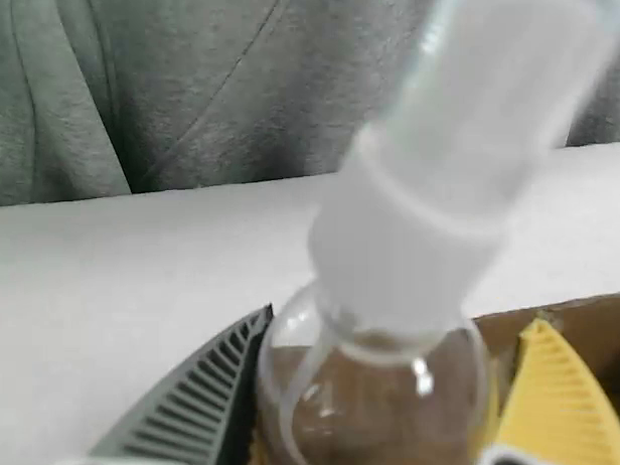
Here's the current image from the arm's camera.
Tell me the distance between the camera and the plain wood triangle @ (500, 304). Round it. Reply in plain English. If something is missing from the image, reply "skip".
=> skip
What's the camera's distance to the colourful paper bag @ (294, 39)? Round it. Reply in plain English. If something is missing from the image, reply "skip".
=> skip
